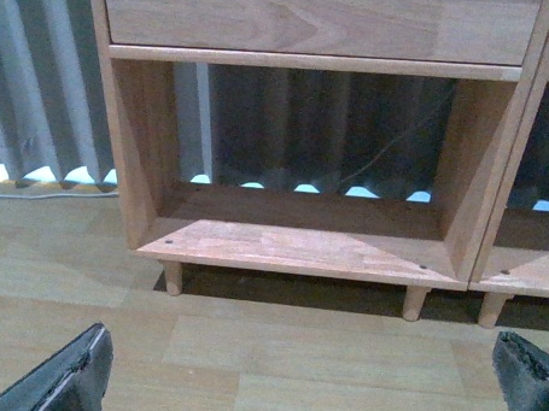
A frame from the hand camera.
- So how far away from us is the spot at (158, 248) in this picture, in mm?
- About 840 millimeters.
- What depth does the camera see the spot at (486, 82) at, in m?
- About 0.735 meters.
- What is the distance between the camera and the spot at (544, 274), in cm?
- About 78.9 centimeters.
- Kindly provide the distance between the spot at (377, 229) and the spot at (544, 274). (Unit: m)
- About 0.292 meters.
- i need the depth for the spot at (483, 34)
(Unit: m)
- About 0.618 meters.
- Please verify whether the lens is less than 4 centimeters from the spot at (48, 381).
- Nope.
